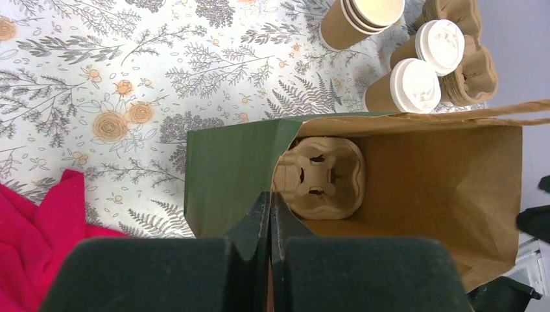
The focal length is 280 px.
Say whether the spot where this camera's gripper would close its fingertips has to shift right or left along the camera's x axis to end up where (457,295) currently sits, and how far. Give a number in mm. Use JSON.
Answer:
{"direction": "right", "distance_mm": 22}

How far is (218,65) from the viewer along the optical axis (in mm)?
414

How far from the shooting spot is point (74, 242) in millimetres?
318

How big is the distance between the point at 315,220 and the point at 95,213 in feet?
0.91

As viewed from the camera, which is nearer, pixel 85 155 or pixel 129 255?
pixel 129 255

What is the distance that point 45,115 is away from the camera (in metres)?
0.34

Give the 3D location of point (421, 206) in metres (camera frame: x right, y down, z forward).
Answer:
(0.147, 0.048, 0.281)

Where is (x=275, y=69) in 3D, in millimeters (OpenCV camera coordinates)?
(-1, -143, 445)

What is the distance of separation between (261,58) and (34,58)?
291 mm

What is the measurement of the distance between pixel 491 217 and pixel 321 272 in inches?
10.13

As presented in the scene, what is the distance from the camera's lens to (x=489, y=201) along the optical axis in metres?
0.23

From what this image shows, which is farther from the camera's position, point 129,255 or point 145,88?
point 145,88

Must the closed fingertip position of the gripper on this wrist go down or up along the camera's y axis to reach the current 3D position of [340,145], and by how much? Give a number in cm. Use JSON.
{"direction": "up", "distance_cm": 3.5}

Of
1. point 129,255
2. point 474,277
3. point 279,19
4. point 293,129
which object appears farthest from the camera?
point 279,19

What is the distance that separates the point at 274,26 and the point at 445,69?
0.926 ft

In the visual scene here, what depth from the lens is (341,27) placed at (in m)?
0.41

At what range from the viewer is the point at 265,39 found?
17.45 inches

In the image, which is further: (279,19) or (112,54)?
(279,19)

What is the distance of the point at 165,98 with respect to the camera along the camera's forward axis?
0.38m

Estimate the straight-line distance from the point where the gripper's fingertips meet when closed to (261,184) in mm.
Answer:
8

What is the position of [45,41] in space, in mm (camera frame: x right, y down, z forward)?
(-286, -144, 341)

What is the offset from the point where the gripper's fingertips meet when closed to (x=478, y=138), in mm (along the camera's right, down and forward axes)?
(171, -36, 82)

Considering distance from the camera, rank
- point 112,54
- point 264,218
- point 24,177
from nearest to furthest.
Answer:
point 264,218
point 24,177
point 112,54

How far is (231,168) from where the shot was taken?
0.19 meters

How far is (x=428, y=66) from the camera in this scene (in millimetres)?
420

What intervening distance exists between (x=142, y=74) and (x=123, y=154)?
0.364ft

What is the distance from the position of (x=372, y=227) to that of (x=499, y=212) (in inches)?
5.31
